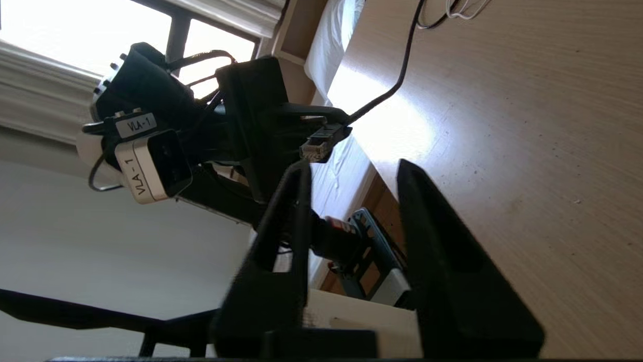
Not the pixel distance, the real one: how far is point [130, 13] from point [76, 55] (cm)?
46.7 centimetres

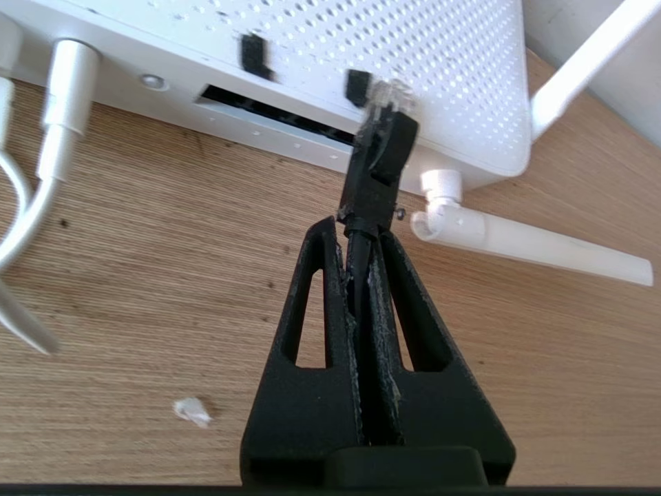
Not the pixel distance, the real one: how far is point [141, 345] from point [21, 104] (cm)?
6.6 centimetres

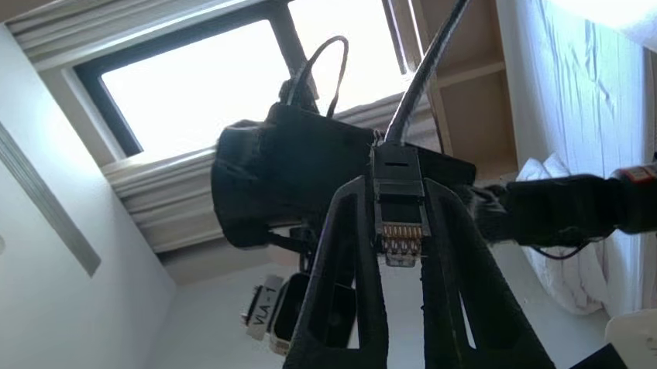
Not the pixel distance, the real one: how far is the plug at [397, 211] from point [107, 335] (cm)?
258.0 centimetres

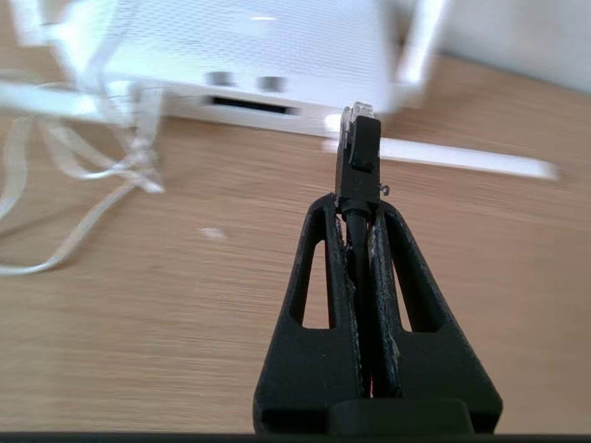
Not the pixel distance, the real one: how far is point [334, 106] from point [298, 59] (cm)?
3.9 centimetres

